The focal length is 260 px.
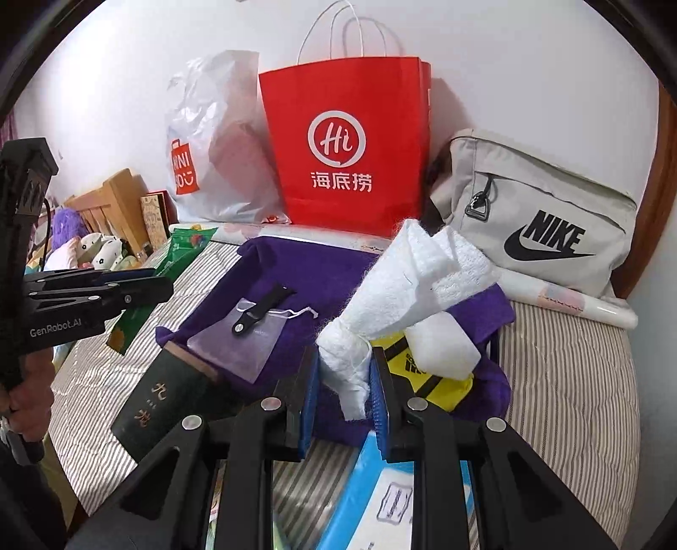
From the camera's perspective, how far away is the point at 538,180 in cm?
24.4

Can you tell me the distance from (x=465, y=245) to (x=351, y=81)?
0.980ft

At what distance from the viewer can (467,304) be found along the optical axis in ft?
0.924

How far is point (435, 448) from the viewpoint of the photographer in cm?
5.6

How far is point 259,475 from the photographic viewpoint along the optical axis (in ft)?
0.154

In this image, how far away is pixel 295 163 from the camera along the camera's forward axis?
36.7 cm

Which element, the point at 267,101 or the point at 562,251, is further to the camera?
the point at 267,101

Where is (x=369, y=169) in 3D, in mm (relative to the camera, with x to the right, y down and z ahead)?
(35, -164, 333)

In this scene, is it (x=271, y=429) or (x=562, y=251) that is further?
(x=562, y=251)

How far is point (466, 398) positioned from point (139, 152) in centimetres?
104.8

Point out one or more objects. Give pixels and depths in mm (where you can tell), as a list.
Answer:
- bed (567, 381)
- sock (443, 347): 197 mm
- white tissue (406, 288): 89 mm

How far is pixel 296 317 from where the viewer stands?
11.91 inches

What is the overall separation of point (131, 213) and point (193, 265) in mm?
632

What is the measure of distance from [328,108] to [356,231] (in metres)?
0.198

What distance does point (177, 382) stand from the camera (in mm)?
185

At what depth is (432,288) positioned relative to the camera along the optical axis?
0.087 meters

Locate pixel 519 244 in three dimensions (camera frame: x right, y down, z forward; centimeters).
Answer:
(22.8, -5.7, 27.9)

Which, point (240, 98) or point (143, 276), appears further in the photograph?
point (240, 98)
